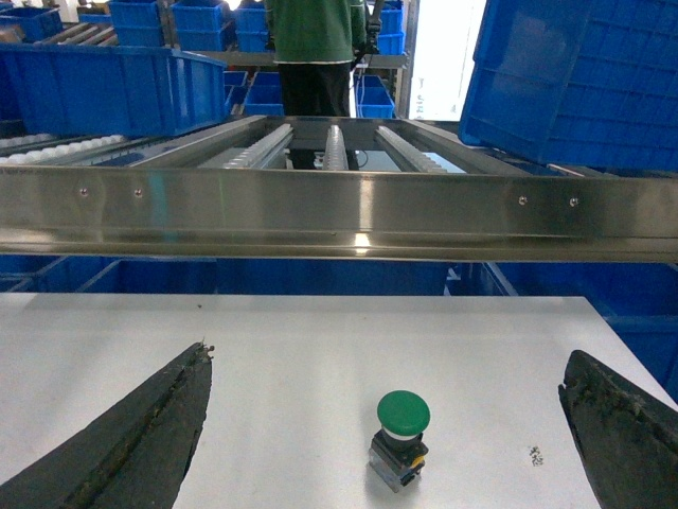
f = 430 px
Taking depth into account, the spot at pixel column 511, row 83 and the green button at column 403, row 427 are 18.7 in apart.
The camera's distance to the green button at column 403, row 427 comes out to 11.9 in.
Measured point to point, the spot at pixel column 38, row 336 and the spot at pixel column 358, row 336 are 13.8 in apart.
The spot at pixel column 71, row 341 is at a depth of 17.9 in.
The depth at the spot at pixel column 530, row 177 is 17.5 in.
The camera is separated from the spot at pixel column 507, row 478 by 13.2 in.
